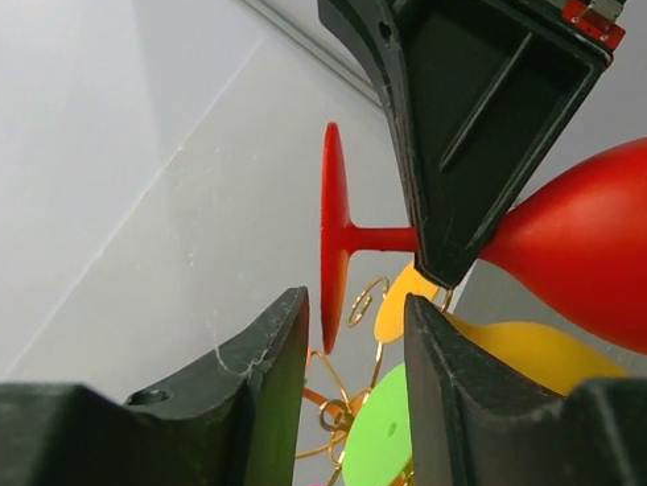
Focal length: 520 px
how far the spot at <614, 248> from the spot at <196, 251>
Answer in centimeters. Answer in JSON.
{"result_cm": 78.2}
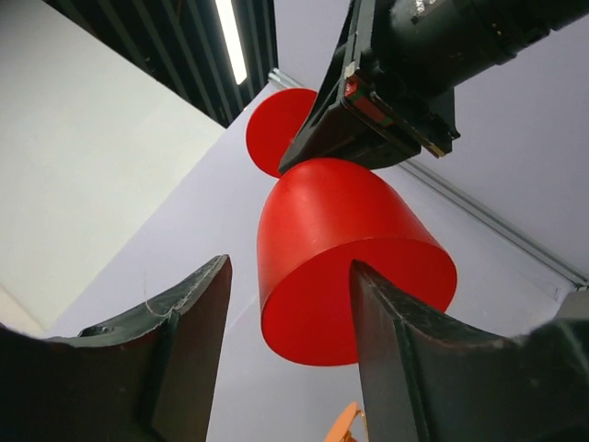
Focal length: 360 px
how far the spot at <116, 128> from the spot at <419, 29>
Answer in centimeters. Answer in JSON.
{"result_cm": 126.1}
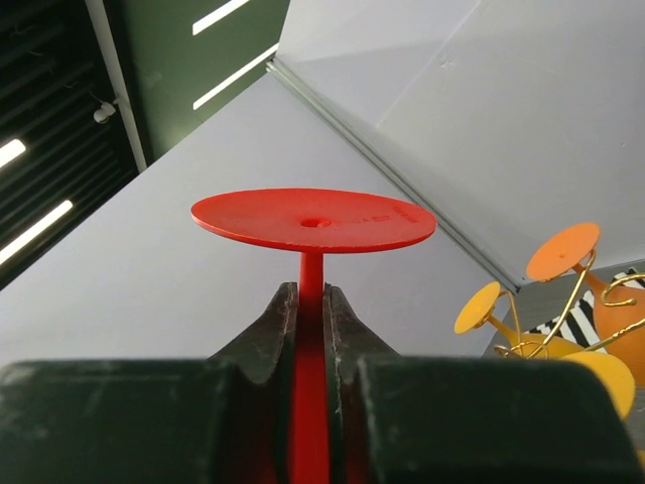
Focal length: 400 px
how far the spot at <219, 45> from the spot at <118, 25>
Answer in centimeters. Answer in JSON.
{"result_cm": 68.1}
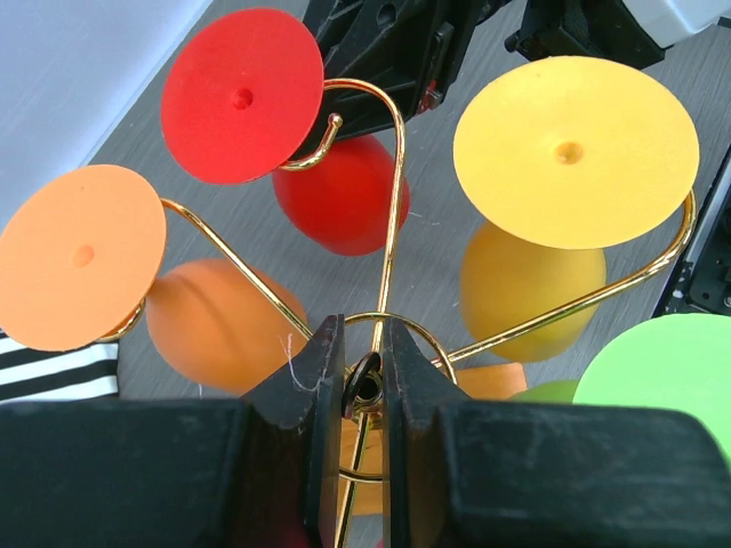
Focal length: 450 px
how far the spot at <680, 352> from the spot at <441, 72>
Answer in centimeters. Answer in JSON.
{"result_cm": 17.0}
